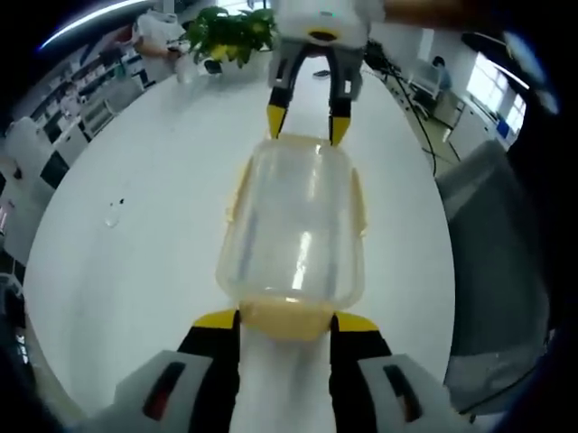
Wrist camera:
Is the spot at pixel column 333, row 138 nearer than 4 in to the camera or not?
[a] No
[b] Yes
[a]
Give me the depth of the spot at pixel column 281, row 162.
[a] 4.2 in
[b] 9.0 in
[b]
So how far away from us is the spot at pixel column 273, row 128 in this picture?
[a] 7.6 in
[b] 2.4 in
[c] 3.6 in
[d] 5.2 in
[a]
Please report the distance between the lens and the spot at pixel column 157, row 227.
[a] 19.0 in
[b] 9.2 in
[b]
